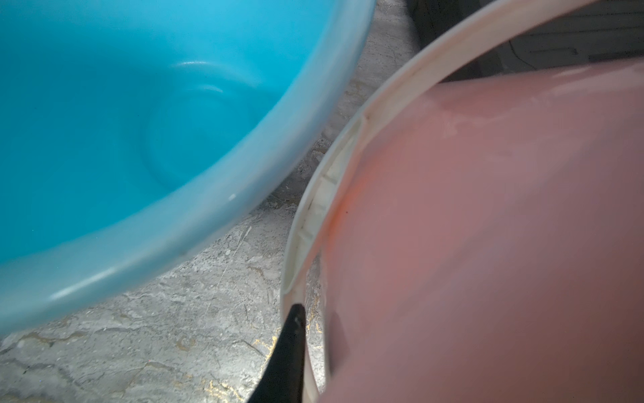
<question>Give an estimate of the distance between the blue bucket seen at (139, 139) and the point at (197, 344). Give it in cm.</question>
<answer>~17.5 cm</answer>
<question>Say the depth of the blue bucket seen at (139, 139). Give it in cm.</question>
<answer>I'd estimate 20.0 cm.</answer>
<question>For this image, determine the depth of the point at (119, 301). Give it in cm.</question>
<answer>Its depth is about 19.4 cm.</answer>
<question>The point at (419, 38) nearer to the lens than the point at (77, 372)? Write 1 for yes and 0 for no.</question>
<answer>0</answer>
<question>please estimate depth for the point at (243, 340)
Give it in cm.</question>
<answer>About 20.1 cm.</answer>
